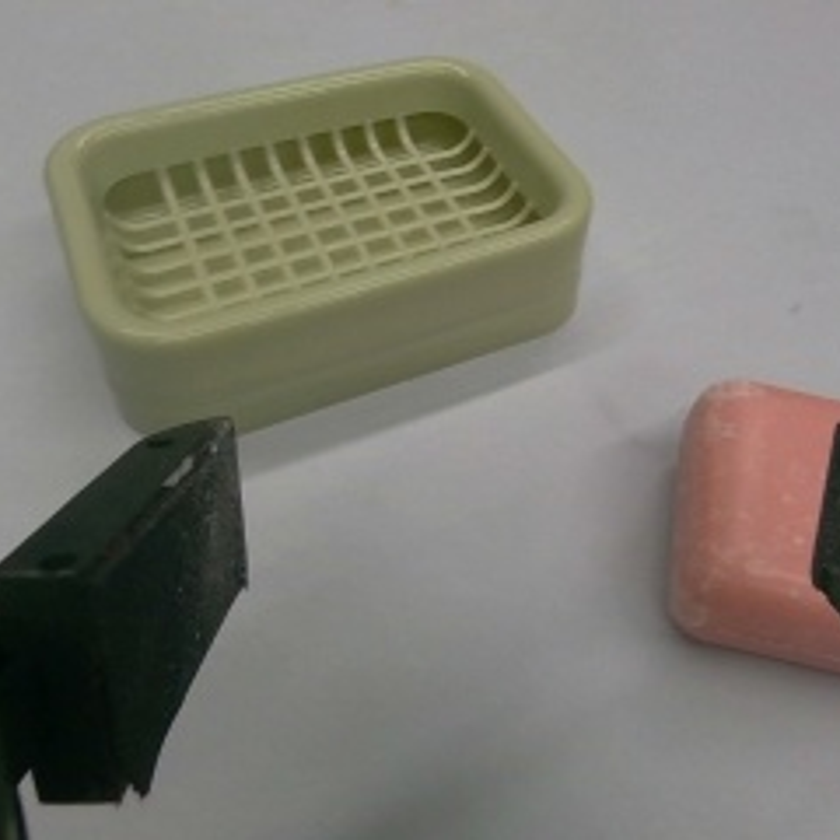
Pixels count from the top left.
toward the pink soap bar, the camera-relative depth direction for the soap dish near column 323, row 225: closer
To reach the horizontal middle of the picture, the pink soap bar must slide left.
Sliding the soap dish near column 323, row 225 over to the pink soap bar would move it in the image in this vertical direction: down.
compared to the soap dish near column 323, row 225, the pink soap bar is more to the right in this shot.
